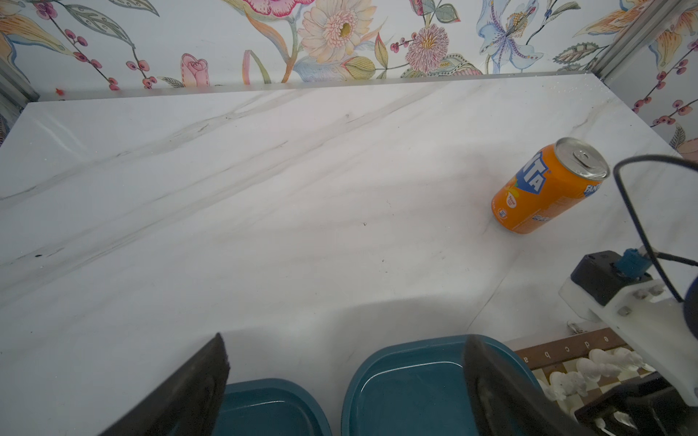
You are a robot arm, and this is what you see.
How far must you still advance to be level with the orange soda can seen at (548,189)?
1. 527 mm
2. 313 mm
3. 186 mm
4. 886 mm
3
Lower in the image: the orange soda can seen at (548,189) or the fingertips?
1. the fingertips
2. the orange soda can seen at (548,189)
1
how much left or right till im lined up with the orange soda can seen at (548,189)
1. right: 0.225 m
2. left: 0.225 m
1
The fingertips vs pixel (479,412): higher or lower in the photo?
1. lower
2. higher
2
